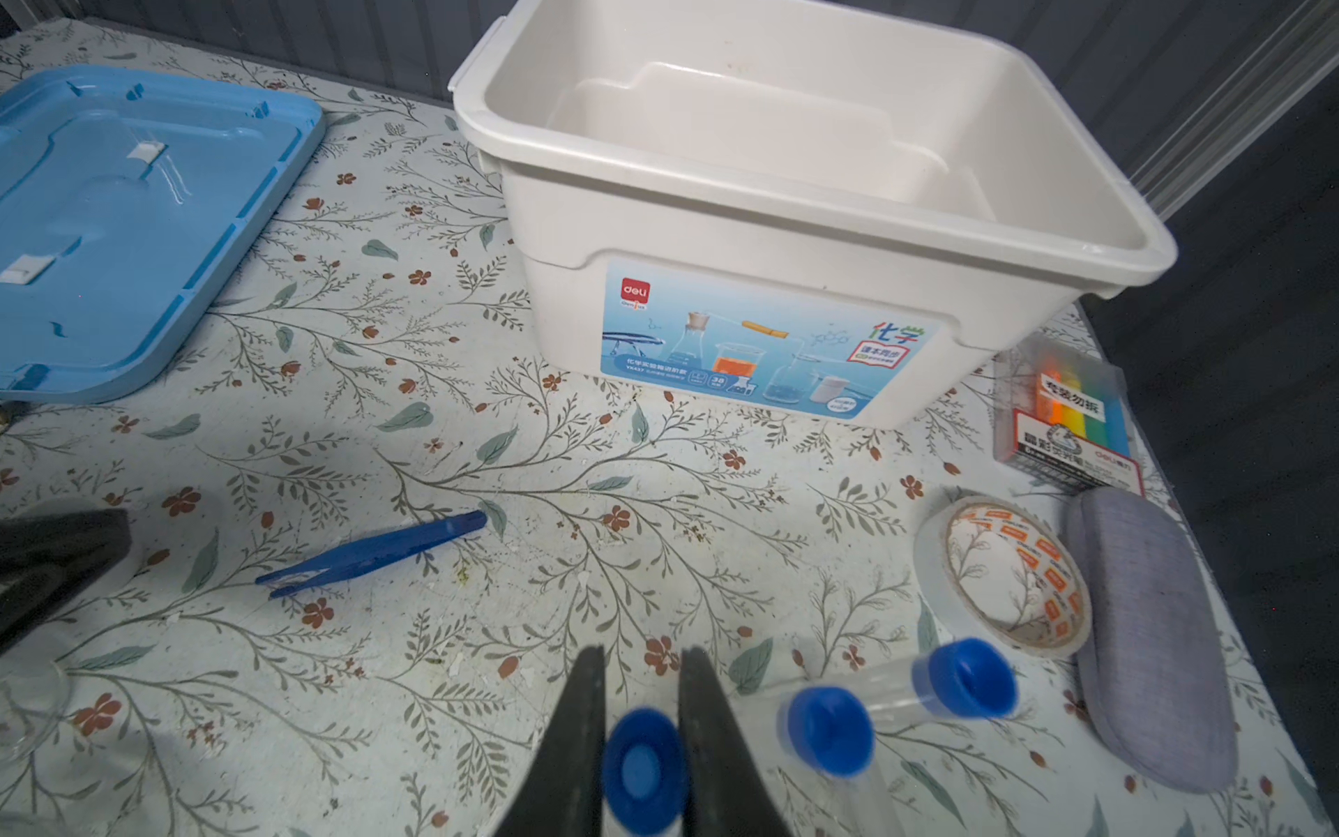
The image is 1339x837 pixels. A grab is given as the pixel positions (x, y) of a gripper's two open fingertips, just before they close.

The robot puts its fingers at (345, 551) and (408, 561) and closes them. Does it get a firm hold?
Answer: No

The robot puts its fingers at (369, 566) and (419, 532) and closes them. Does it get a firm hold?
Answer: No

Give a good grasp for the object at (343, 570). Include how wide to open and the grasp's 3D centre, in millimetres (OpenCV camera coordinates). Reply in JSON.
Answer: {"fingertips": [[374, 525], [379, 588]], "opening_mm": 34, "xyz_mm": [-145, 76, 255]}

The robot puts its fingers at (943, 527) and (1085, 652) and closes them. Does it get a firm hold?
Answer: No

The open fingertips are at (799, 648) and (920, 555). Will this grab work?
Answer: No

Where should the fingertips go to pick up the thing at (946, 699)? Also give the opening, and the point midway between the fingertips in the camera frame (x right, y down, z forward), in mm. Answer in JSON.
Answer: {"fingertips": [[882, 614], [939, 777]], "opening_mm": 38, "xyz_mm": [75, 75, 133]}

